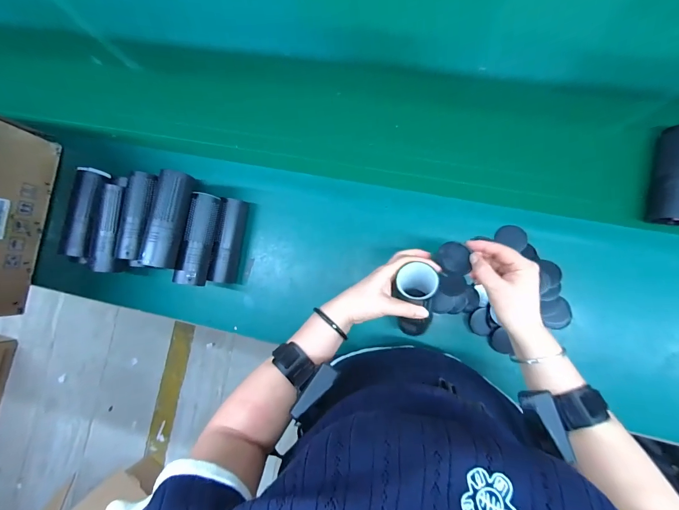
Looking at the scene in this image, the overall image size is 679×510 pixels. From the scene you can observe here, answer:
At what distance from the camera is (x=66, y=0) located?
3.726ft

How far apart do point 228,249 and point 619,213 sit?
2.389 feet

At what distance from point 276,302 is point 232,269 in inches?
4.26

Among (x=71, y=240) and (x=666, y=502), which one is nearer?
(x=666, y=502)

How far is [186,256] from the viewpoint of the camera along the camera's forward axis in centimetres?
54.0

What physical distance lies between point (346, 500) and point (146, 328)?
60.96 inches

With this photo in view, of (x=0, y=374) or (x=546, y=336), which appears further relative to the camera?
(x=0, y=374)

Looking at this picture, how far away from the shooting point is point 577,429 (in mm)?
326

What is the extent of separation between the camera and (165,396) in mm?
1374

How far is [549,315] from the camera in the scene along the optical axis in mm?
541

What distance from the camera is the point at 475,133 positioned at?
2.115 ft

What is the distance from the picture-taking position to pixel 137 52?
1314 mm

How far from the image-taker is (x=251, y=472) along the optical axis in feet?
1.003

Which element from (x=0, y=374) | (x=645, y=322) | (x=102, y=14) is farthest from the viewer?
(x=0, y=374)

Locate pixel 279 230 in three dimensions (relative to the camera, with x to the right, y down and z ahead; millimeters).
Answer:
(-122, -49, 629)

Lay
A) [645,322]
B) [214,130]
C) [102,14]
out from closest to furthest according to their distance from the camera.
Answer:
[645,322], [214,130], [102,14]

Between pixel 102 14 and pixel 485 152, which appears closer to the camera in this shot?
pixel 485 152

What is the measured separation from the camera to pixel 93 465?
1384 mm

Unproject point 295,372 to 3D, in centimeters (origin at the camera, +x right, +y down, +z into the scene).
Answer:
(-5.2, 14.0, 36.8)

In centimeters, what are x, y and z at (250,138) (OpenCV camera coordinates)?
(-19.4, -25.3, 66.9)

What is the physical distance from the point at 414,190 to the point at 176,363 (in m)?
1.313

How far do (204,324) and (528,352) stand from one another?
58.2 cm

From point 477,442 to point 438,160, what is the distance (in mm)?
559
